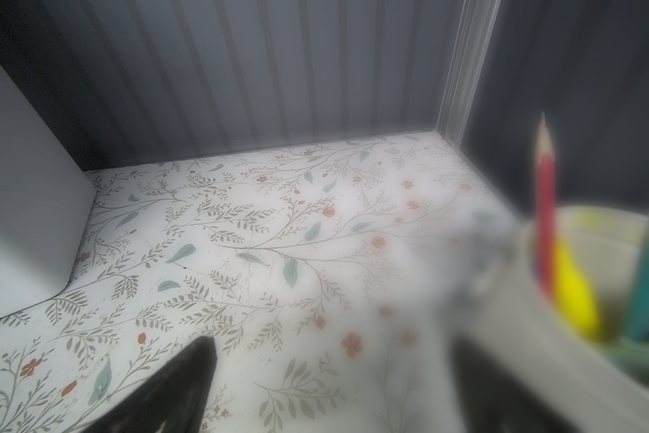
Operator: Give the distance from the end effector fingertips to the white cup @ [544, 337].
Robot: 3.3 in
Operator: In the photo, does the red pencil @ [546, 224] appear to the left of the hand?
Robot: no
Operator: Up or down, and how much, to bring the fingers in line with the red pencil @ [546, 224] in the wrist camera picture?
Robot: up 1.2 in
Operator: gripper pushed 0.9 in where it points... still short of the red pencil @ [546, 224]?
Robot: yes
